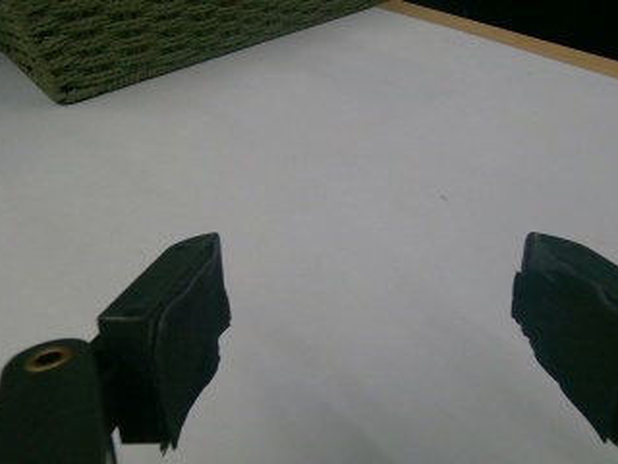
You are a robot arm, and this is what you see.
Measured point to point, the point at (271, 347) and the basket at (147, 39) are 264 mm apart.
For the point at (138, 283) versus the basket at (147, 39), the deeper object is the basket at (147, 39).
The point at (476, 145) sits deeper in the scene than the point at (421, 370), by 104 mm.
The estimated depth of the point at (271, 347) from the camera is 165 mm.
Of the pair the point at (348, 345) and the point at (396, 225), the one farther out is the point at (396, 225).
